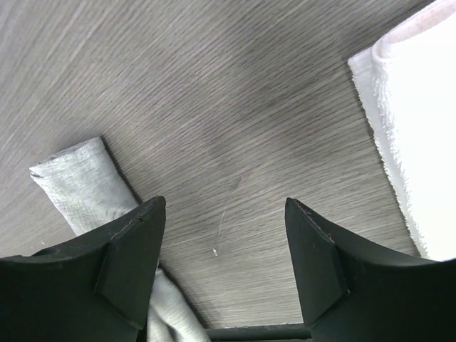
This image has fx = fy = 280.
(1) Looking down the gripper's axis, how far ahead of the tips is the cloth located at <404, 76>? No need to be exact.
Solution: 12 mm
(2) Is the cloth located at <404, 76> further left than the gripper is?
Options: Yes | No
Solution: No
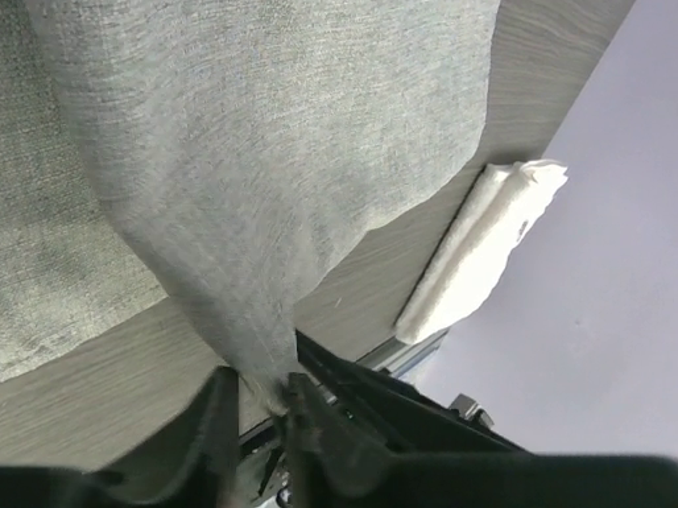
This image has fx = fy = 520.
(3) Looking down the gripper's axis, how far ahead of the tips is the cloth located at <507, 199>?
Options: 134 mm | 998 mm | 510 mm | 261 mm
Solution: 261 mm
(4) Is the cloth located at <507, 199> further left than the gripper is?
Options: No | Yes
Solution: No
